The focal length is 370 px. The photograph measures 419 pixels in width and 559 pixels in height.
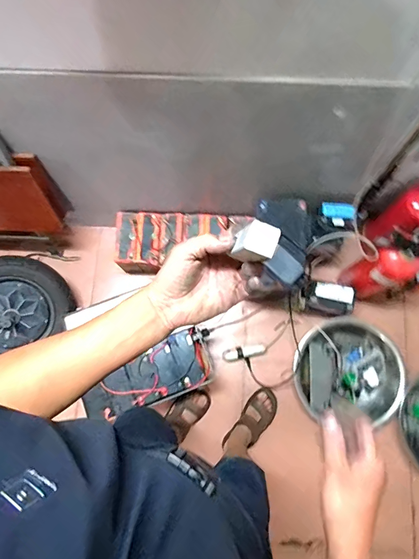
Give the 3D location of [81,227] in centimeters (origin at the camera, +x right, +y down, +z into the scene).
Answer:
(-47.6, -19.5, 138.8)

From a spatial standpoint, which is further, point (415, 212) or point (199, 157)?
point (199, 157)

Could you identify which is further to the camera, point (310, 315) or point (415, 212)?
point (310, 315)

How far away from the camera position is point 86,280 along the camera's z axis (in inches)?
58.43

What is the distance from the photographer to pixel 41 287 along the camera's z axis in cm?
126.3

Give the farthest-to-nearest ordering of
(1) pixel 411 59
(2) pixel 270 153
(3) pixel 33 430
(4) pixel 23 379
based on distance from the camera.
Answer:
(2) pixel 270 153 > (1) pixel 411 59 > (4) pixel 23 379 > (3) pixel 33 430

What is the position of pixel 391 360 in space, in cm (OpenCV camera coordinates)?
(61.5, 27.4, 126.4)

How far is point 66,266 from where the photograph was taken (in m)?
1.446

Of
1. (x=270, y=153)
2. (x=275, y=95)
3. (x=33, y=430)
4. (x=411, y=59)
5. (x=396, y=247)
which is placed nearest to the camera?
(x=33, y=430)

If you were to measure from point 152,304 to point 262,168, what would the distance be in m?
1.037

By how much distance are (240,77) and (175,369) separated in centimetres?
83.4

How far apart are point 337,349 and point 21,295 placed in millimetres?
1089

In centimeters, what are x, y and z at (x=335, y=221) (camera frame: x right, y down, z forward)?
(37.7, -17.4, 111.7)

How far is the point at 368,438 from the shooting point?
1.371 feet

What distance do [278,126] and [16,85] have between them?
2.499 feet

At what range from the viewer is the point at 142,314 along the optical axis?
0.403m

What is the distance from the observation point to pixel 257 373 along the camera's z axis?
1.307 meters

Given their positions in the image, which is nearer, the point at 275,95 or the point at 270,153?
the point at 275,95

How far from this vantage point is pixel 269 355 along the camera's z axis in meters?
1.317

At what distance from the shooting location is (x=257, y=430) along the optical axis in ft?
4.139

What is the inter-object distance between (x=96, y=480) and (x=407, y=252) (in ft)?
3.245

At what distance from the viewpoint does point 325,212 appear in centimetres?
110.3

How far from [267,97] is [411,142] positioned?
17.87 inches
